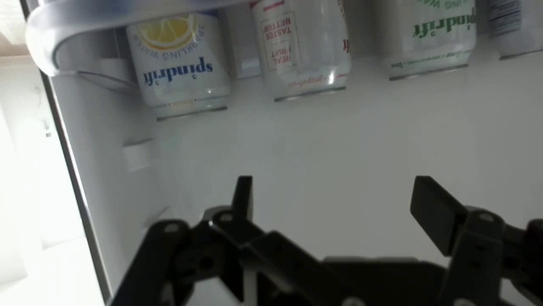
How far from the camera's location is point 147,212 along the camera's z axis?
245 mm

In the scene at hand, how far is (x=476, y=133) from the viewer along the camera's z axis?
29.1 cm

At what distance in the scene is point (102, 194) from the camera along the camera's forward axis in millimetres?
202

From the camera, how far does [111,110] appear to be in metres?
0.218

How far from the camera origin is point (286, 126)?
10.95 inches

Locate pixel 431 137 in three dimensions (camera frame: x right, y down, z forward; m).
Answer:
(0.145, -0.015, 0.288)

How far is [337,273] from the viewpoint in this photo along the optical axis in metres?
0.084

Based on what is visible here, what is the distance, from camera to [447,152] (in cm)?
29.3

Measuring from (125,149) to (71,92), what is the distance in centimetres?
5.1

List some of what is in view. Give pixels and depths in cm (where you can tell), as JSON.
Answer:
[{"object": "open refrigerator door", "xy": [318, 140], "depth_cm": 28.3}, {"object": "drink can", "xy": [303, 48], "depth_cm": 19.8}, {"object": "lime can", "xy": [428, 38], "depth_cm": 21.1}, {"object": "clear bin", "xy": [105, 12]}, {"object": "lemon can", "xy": [180, 63], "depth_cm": 20.3}]

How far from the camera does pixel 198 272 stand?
115 millimetres

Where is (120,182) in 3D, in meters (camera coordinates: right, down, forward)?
(-0.107, 0.020, 0.217)

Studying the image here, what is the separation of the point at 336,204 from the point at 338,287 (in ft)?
0.745

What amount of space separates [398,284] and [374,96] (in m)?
0.217

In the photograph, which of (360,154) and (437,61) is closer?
(437,61)

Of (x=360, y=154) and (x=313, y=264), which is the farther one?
(x=360, y=154)

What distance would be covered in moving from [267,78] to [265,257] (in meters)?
0.150

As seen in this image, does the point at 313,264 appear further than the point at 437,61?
No
